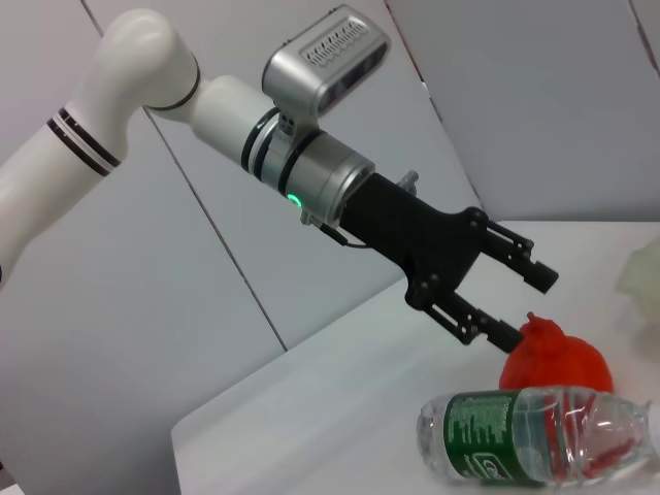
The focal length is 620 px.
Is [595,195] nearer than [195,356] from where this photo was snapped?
Yes

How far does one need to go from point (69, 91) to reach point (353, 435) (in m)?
0.574

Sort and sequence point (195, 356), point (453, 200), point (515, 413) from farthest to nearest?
point (453, 200)
point (195, 356)
point (515, 413)

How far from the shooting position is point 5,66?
0.798 meters

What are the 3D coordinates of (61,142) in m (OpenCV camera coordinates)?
(-0.197, -0.076, 0.452)

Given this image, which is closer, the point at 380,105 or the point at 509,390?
the point at 509,390

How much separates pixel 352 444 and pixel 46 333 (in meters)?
0.477

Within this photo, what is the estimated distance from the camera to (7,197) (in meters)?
0.448

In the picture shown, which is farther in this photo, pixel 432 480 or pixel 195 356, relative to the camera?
pixel 195 356

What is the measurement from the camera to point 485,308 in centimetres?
71.8

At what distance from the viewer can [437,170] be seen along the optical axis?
3.274ft

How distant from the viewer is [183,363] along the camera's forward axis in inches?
35.15

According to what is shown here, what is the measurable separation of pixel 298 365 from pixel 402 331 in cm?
16.3

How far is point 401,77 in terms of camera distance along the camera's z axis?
38.27 inches

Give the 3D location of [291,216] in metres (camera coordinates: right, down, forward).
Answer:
(-0.067, -0.049, 0.927)

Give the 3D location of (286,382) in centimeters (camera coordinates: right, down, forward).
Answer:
(-6.6, 17.5, 82.0)

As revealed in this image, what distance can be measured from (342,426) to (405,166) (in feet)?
1.569

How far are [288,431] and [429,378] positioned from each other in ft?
0.557

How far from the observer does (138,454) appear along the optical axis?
34.81 inches

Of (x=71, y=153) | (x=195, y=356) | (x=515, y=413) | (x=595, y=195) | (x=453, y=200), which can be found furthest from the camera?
(x=453, y=200)

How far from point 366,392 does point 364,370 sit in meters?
0.056

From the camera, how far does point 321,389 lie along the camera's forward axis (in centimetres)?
74.1

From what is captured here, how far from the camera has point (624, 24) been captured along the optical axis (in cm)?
64.6
